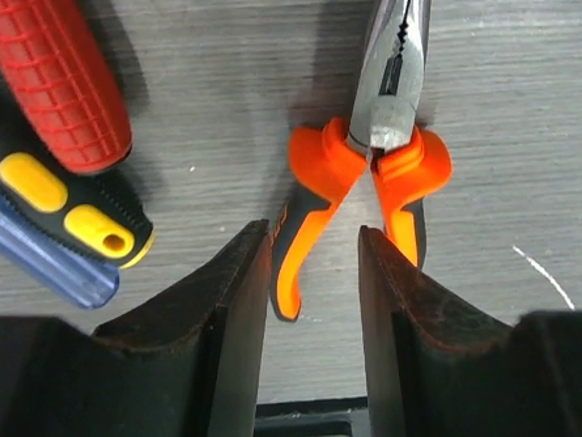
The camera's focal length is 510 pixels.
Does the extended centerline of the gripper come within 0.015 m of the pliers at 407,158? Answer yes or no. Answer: No.
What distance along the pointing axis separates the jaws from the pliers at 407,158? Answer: Still 1.3 cm.
